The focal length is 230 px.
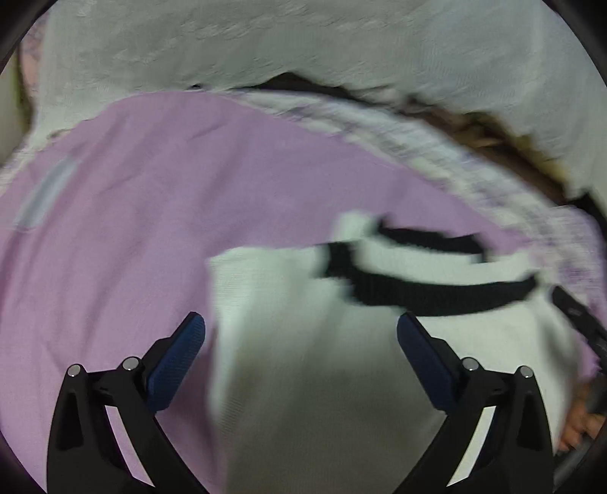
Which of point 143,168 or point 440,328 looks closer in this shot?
point 440,328

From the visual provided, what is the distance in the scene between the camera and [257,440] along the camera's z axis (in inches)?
3.20

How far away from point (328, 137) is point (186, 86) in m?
0.425

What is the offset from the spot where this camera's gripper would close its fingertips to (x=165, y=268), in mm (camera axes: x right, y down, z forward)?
(-93, -22, 11)

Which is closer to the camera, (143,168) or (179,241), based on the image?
(179,241)

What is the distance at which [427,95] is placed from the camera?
35.6 cm

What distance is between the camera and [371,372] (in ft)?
0.345

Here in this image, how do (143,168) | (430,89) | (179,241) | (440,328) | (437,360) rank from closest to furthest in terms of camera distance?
(437,360) → (440,328) → (179,241) → (143,168) → (430,89)

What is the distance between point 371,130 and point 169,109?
330mm

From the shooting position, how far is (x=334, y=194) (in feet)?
0.708

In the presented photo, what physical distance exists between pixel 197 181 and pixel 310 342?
0.175 meters

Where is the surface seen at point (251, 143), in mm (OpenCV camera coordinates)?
(-58, -127, 254)

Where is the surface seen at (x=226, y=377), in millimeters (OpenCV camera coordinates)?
(-37, 62, 99)

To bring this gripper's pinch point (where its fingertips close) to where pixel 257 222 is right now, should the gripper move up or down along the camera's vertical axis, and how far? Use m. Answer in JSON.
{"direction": "up", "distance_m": 0.057}

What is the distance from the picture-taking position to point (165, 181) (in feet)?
0.640

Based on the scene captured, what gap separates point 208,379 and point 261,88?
534 millimetres

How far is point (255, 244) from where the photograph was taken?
16.6cm

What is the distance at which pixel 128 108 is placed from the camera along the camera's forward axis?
30.7cm

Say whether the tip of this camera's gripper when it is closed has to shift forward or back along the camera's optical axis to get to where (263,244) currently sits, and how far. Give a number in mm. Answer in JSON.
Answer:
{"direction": "forward", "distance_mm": 37}

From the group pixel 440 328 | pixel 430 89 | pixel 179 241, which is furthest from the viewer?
pixel 430 89

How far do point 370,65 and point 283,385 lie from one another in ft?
1.749

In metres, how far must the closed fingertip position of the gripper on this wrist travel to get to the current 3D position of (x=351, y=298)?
0.031

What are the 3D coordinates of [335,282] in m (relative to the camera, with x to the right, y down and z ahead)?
(0.021, 0.019, 0.141)

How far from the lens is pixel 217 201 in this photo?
0.189 metres

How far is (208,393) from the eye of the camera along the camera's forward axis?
0.317ft

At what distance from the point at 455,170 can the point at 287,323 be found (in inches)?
12.36

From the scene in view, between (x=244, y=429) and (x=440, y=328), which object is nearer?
(x=244, y=429)
